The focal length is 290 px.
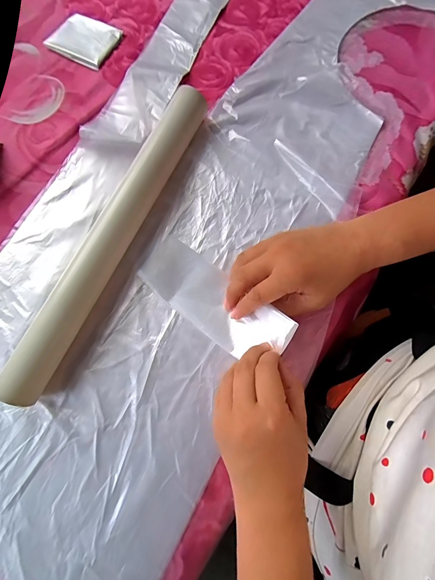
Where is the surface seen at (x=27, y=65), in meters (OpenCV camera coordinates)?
(-0.243, -0.287, 0.364)

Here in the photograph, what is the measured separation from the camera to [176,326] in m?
0.294

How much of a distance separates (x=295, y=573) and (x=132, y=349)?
0.698 feet

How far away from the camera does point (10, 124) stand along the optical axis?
0.349m

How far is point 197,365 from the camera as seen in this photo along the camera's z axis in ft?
0.939

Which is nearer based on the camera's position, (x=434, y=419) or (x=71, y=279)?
(x=434, y=419)

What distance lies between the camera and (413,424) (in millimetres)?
213

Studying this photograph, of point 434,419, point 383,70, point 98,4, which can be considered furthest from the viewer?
point 98,4

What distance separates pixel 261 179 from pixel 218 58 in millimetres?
180

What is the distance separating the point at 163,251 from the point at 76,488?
23.7 cm

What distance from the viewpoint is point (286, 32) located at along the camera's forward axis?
0.355m

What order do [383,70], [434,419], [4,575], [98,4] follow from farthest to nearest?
[98,4], [383,70], [4,575], [434,419]

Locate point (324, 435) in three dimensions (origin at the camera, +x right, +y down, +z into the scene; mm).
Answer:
(110, 149, 296)

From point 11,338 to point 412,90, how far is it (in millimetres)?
534

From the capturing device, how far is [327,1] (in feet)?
1.197

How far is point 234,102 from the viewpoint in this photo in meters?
0.337

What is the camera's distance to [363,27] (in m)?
0.360

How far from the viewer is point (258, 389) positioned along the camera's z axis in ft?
0.681

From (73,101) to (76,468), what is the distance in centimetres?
41.0

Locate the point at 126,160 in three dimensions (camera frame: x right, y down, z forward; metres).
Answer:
(-0.104, -0.148, 0.325)

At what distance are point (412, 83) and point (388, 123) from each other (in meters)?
0.067

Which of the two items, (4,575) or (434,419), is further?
(4,575)

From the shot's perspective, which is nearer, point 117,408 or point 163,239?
point 117,408
